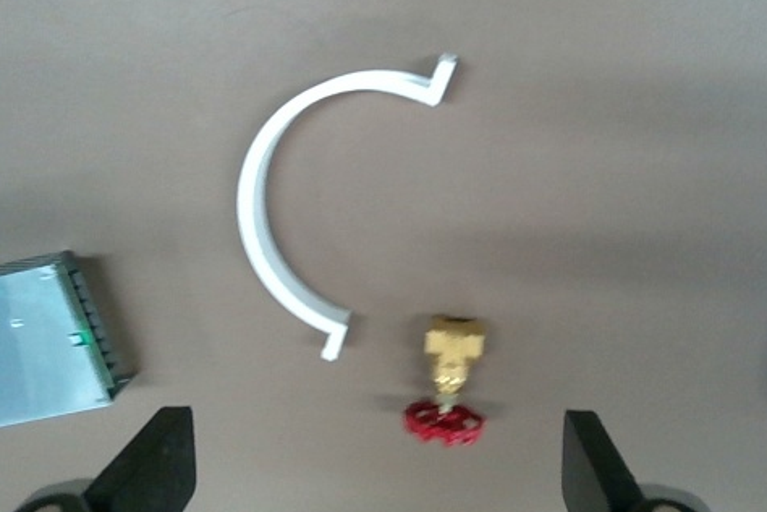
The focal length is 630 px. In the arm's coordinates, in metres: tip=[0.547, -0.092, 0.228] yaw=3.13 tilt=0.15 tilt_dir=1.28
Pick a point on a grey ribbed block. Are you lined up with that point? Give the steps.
Grey ribbed block: at (5, 345)
Going straight down, the gripper lands at: (416, 220)
Gap right in the picture ≈ -0.257 m
Gap up in the picture ≈ -0.070 m
Picture right, in the arm's axes = (cos(yaw), sin(yaw)) = (cos(3.13), sin(3.13)) = (-1.000, 0.012)
Picture up, in the arm's axes = (-sin(yaw), cos(yaw)) = (-0.012, -1.000)
Move = gap right · picture right + gap up · picture up = -0.257 · (-1.000, 0.012) + (-0.070) · (-0.012, -1.000) = (0.258, 0.067) m
Target = tip + move = (0.547, -0.092) + (0.258, 0.067) = (0.805, -0.025) m
Distance to move = √(0.258² + 0.067²) = 0.267 m
Lined up (within 0.02 m)? 0.267 ≥ 0.02, so no
